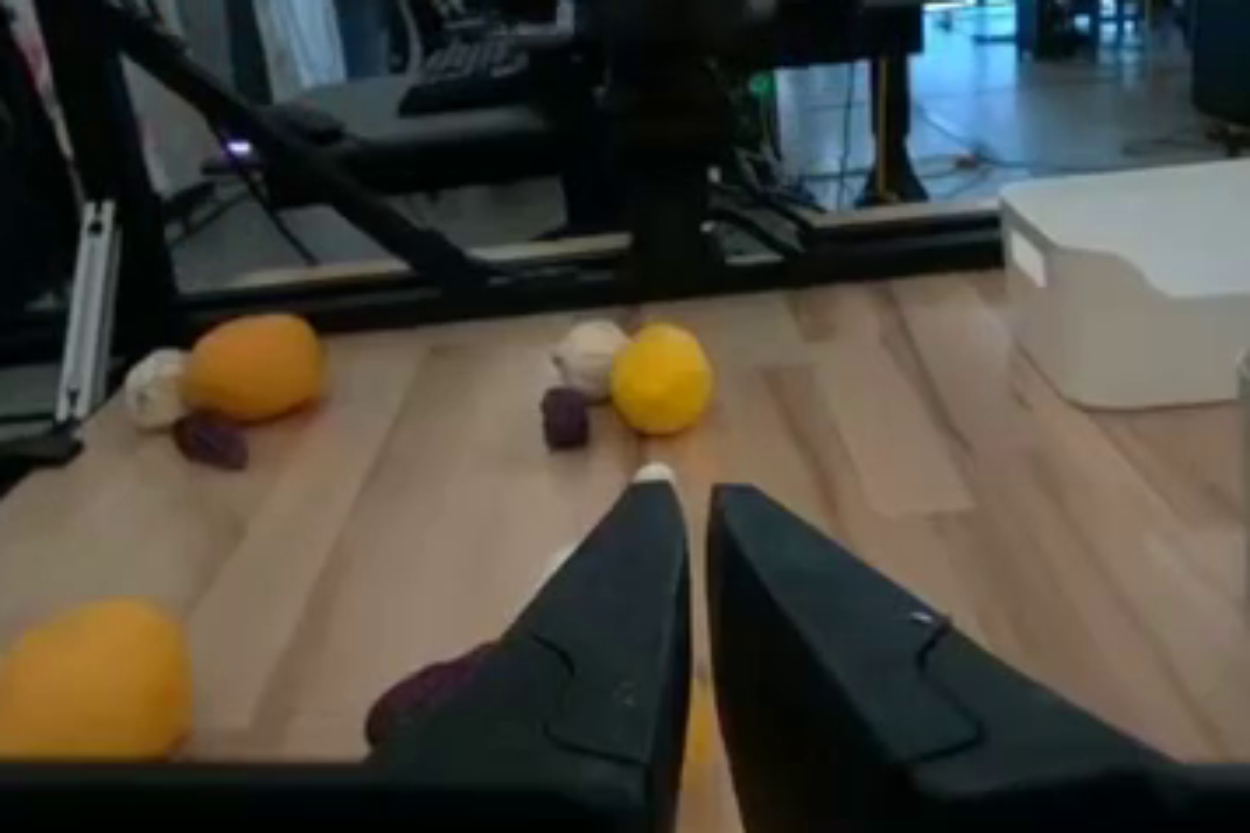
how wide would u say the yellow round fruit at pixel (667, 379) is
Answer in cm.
5.1 cm
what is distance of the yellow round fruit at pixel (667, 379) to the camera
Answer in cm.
54.8 cm
